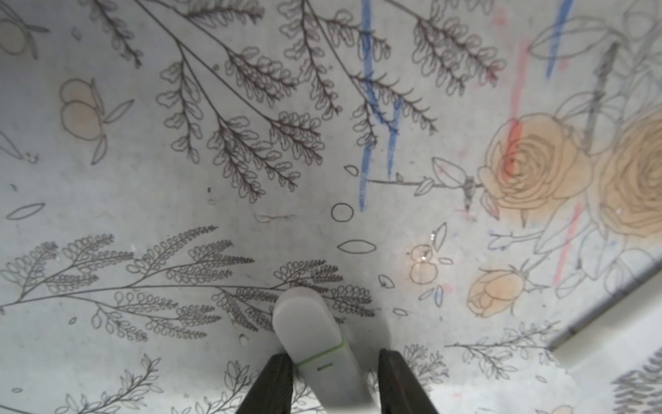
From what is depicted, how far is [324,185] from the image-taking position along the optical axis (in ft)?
0.25

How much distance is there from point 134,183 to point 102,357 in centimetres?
5.6

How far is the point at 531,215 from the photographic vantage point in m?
0.08

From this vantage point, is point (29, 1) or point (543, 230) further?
point (543, 230)

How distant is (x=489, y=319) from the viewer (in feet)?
0.31

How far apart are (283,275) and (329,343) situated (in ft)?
0.08

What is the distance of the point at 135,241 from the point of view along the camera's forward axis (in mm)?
78

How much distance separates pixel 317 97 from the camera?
0.07 metres

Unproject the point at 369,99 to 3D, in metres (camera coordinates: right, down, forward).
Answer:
(0.010, -0.025, 0.070)

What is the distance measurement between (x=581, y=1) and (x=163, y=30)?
3.82 inches

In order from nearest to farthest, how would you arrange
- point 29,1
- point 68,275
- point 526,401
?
point 29,1
point 68,275
point 526,401

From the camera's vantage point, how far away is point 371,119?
0.07m

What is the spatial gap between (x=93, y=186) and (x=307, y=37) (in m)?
0.07

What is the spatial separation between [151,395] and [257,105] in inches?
3.77

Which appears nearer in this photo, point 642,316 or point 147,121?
point 147,121

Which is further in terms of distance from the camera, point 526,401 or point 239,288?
point 526,401

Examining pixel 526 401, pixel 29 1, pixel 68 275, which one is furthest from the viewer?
pixel 526 401

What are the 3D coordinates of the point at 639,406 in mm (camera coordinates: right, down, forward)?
(123, 75, 115)

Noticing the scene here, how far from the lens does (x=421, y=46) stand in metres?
0.07

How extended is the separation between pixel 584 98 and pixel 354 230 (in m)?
0.07

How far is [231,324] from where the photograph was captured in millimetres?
89

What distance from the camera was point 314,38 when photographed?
0.07 meters

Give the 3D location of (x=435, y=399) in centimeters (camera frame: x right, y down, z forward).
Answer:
(3.8, 6.6, 10.5)
